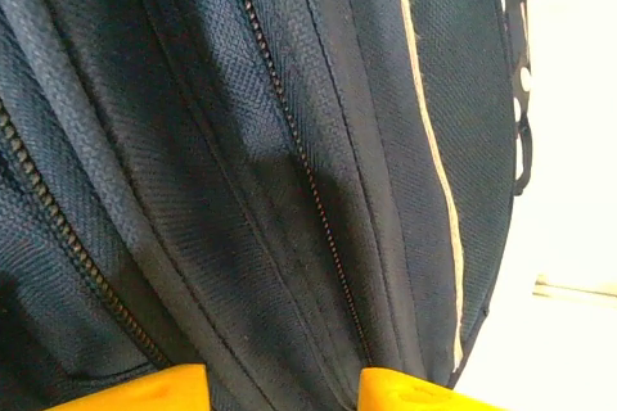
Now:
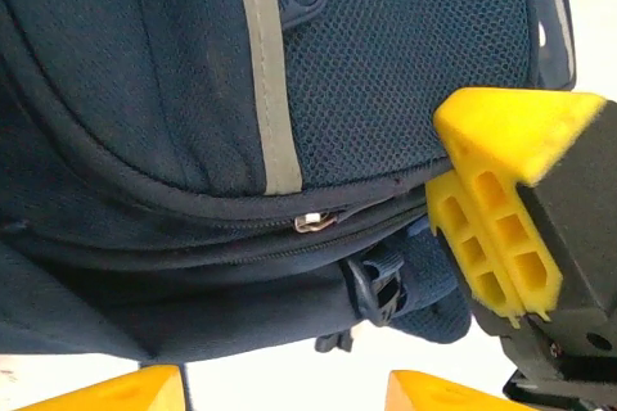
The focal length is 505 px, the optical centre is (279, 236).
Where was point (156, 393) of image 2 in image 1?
on the gripper
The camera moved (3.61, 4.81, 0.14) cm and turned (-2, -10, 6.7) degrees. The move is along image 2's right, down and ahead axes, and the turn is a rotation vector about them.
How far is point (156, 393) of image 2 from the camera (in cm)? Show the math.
In image 1: it moves with the camera, so can't triangulate
Depth by eye ≈ 7.8 cm
